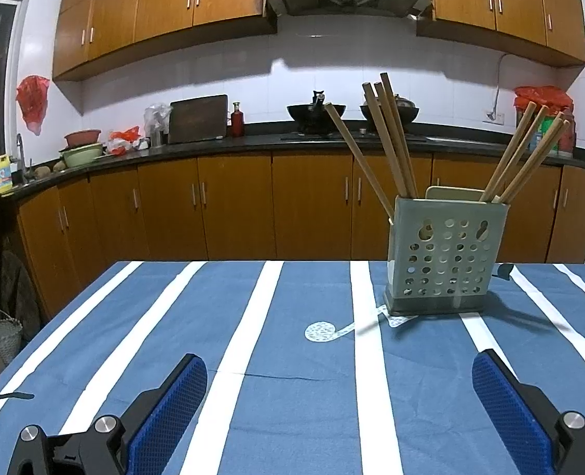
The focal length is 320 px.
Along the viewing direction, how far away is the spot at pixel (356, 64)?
1.79 meters.

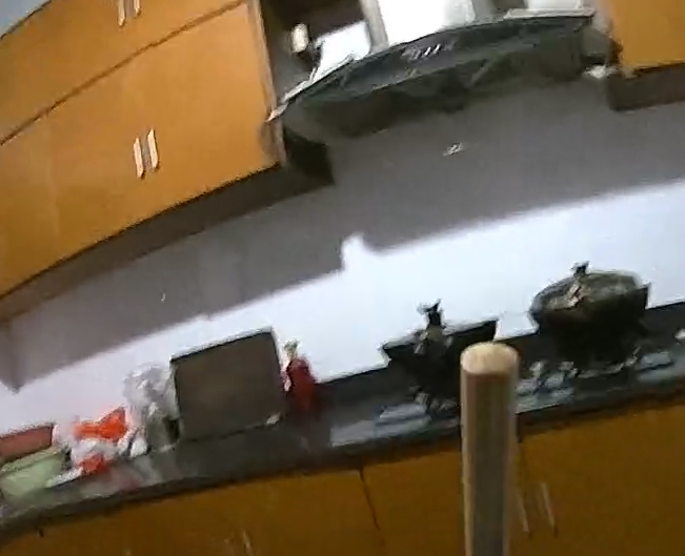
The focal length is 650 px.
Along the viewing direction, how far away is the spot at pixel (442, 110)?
1.95 meters.

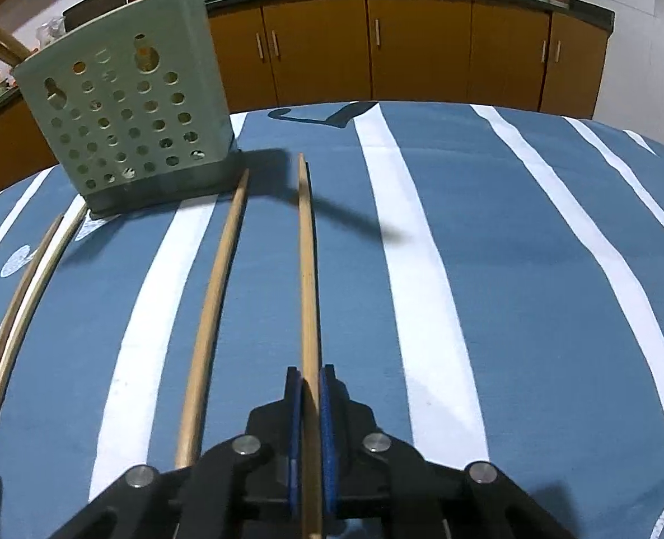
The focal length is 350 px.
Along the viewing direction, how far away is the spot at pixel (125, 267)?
0.18 meters.

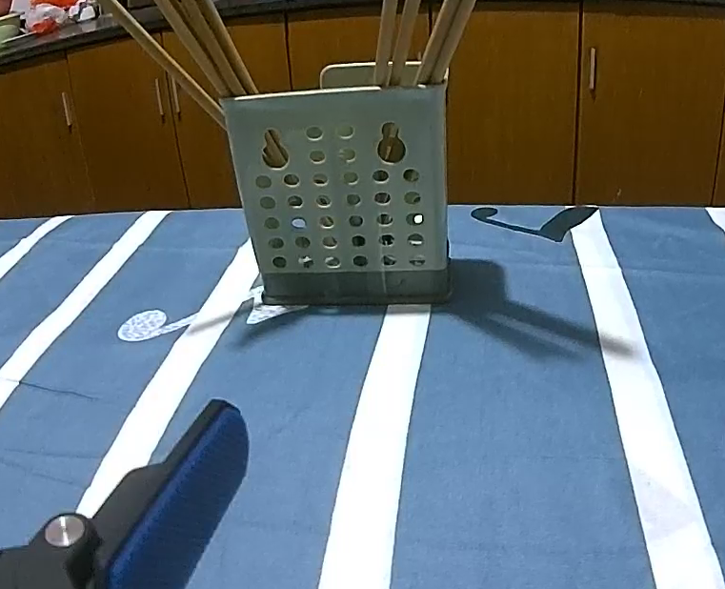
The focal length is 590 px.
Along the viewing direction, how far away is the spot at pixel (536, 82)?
1.38 meters.

